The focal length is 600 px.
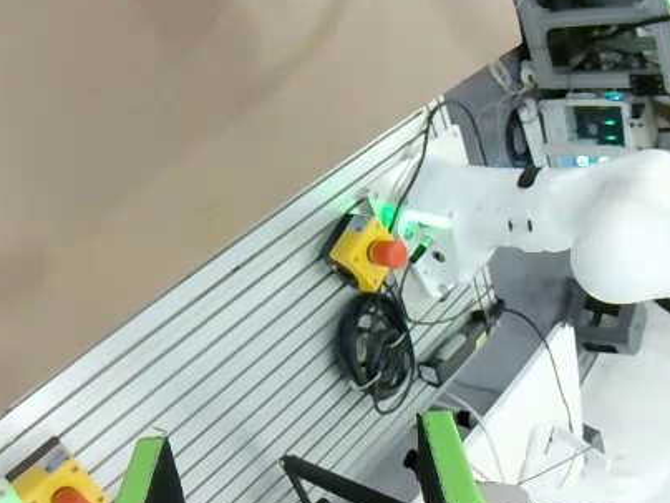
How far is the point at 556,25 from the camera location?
2317 millimetres

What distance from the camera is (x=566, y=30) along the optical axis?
8.055ft

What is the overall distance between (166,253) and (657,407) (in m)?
2.778

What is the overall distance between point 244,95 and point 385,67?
198mm

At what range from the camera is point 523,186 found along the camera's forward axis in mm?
772

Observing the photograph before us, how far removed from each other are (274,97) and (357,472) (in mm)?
623

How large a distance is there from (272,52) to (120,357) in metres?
0.360

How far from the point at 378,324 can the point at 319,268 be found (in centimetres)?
13.3

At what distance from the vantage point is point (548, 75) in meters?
2.543

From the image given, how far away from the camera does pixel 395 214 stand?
34.10 inches

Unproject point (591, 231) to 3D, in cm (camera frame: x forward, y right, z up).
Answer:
(67.8, 30.7, 2.6)

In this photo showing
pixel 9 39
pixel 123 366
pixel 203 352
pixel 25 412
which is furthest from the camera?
pixel 203 352

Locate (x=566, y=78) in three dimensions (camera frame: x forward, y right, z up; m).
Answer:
(2.516, 1.048, 0.781)

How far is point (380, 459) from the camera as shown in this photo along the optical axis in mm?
958

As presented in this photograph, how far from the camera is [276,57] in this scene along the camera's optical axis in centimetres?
55.4

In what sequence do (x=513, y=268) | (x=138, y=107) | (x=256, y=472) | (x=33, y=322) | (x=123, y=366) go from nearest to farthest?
(x=33, y=322) → (x=138, y=107) → (x=123, y=366) → (x=256, y=472) → (x=513, y=268)

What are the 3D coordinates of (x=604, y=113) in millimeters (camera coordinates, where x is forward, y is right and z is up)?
(2586, 1264, 650)

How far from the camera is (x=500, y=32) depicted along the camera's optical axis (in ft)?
2.675

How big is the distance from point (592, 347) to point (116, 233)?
3177mm

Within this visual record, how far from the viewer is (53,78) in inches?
16.13

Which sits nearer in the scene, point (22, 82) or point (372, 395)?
point (22, 82)

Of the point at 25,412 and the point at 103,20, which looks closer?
the point at 103,20

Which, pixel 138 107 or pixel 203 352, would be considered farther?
pixel 203 352
